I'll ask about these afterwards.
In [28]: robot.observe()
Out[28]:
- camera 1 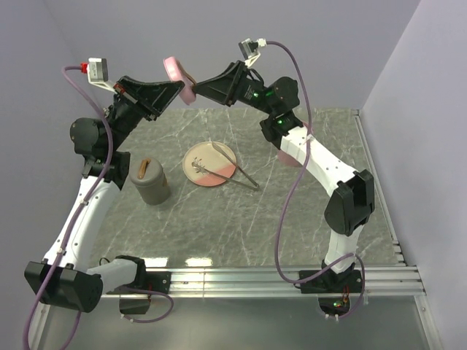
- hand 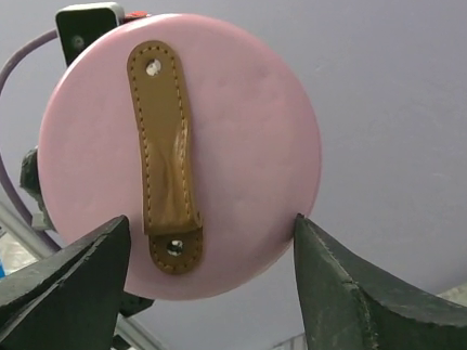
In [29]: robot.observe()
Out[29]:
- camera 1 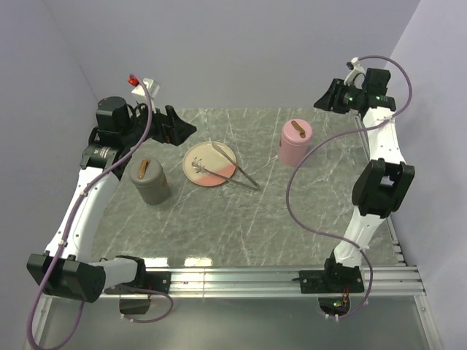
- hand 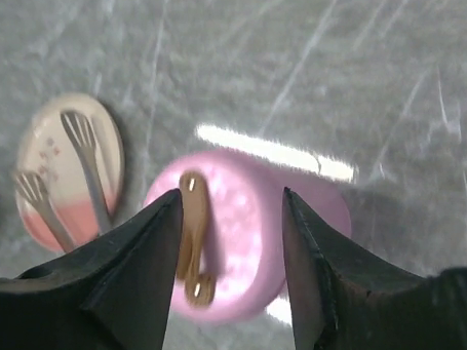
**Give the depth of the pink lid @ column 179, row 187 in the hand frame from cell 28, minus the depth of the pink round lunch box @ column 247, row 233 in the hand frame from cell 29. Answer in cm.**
-8.9 cm.

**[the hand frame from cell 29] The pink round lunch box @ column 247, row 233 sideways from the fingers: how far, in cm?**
0.7 cm right.

